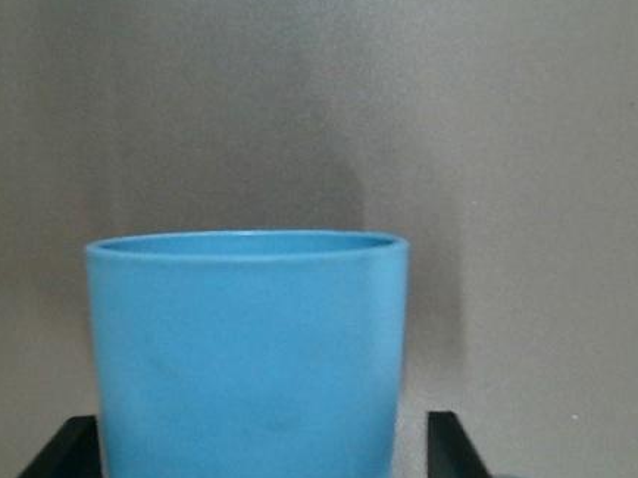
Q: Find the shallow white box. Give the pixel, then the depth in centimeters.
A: shallow white box not visible
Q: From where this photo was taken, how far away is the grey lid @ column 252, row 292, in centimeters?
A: no grey lid in this image
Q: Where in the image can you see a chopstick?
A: not found
